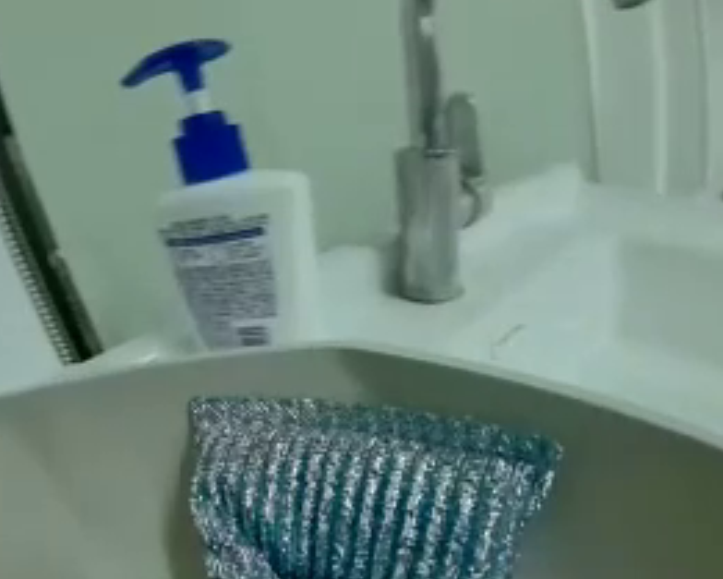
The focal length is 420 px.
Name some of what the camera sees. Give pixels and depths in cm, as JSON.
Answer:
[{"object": "soap bottle", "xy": [231, 250], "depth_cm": 16.1}, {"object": "scrubber", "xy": [367, 500], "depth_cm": 9.7}, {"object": "tap", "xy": [458, 109], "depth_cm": 33.1}]

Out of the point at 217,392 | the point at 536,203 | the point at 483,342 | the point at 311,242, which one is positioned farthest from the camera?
the point at 536,203

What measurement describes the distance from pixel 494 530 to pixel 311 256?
121 mm

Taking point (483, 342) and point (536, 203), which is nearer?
point (483, 342)

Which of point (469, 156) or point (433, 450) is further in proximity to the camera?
point (469, 156)

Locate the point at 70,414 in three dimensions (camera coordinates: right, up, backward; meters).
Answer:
(-0.088, -0.036, -0.104)

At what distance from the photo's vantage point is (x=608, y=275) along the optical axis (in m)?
0.445

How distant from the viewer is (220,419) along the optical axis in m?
0.106

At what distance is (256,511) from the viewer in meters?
0.095

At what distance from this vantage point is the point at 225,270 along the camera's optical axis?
0.165 meters

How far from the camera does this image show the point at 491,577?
9.3cm

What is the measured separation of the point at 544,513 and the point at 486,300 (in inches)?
9.26

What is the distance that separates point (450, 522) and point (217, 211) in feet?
0.436

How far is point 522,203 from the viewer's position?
0.519 meters

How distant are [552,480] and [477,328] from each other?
196mm

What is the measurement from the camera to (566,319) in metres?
0.380

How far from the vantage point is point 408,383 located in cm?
11.2

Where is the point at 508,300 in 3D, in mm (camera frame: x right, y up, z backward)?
(113, -6, -327)
